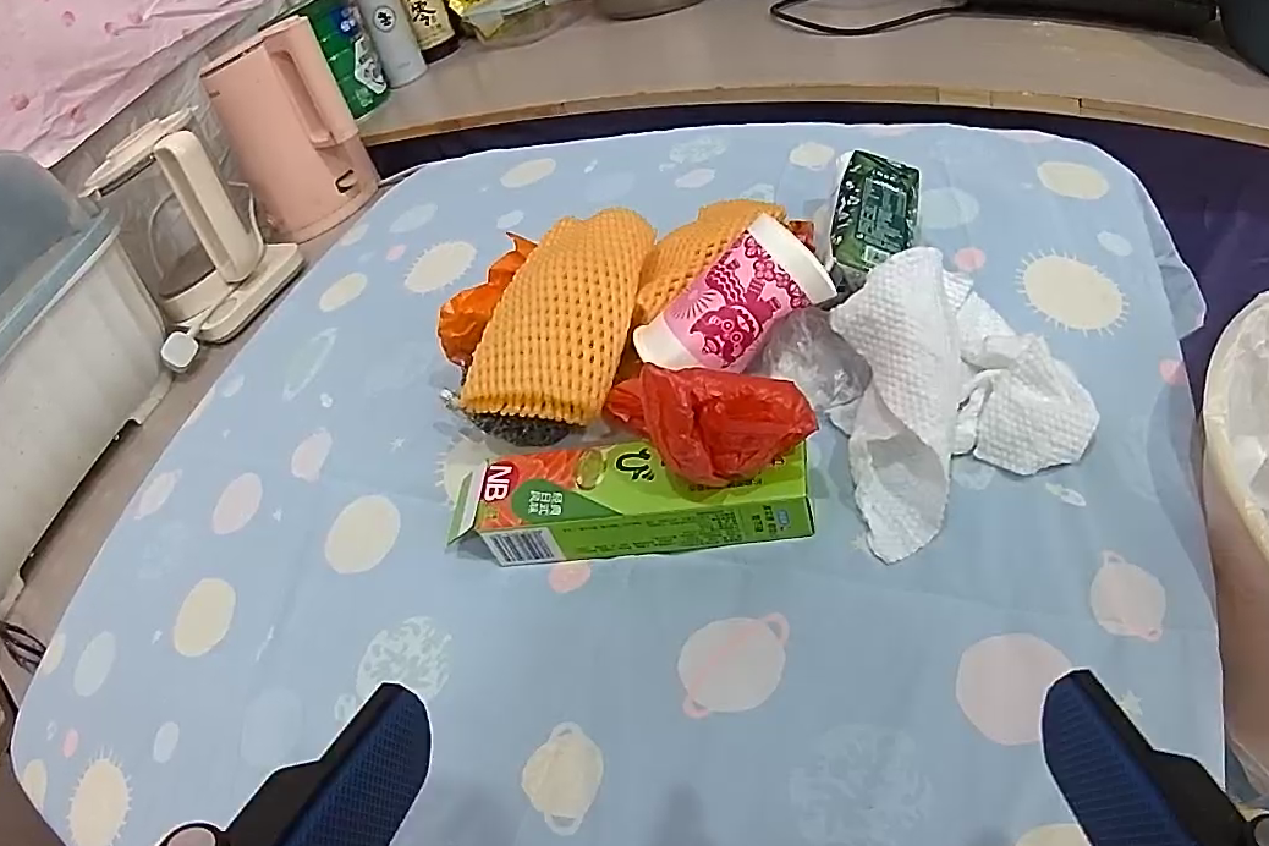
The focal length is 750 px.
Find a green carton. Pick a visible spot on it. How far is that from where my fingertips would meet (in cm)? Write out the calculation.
Where the fingertips would meet: at (728, 656), depth: about 13.1 cm
Green carton: at (631, 506), depth: about 31.1 cm
Ahead = object depth - fingertip depth = 31.1 - 13.1 = 18.0 cm
Right of the fingertips: about -4.1 cm
Down from the fingertips: about -1.5 cm
Total distance = sqrt(ahead^2 + right^2 + down^2) = sqrt(18.0^2 + (-4.1)^2 + (-1.5)^2) = 18.5 cm
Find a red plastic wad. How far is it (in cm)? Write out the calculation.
Location: (714, 421)
Edge pixels: (703, 488), (715, 369)
Size in pixels = sqrt((715 - 703)^2 + (488 - 369)^2) = 120 px
Real size: about 4.7 cm
Distance from the camera = focal length * real size / size in pixels = 750 * 4.7 / 120 = 29.4 cm
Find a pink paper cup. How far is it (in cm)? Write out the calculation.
Location: (734, 297)
Edge pixels: (698, 275), (759, 342)
Size in pixels = sqrt((759 - 698)^2 + (342 - 275)^2) = 91 px
Real size: about 4.1 cm
Distance from the camera = focal length * real size / size in pixels = 750 * 4.1 / 91 = 33.8 cm
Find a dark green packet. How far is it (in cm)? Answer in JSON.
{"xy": [875, 212], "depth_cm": 38.4}
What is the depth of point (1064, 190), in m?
0.46
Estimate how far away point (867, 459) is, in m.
0.33
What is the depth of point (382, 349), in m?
0.48
